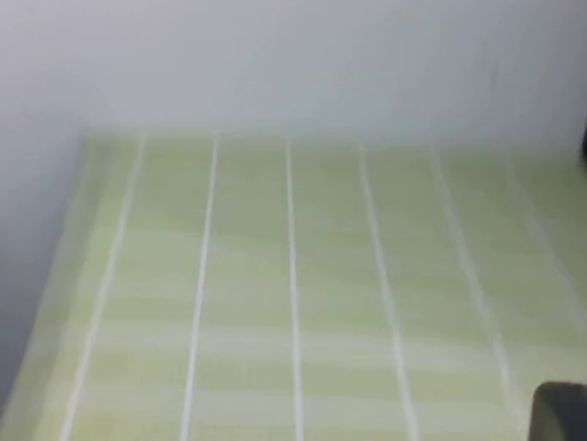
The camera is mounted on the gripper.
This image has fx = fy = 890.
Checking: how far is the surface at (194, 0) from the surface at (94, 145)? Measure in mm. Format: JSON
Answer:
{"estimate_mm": 115}
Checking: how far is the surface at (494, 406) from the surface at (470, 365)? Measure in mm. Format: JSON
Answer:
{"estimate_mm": 28}
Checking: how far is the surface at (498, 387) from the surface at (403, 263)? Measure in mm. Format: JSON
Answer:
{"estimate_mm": 105}
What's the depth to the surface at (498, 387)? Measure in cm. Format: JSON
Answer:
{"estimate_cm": 41.2}
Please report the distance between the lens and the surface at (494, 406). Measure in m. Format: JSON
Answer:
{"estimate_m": 0.401}
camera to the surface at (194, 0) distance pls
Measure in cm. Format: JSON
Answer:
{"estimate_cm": 56.7}
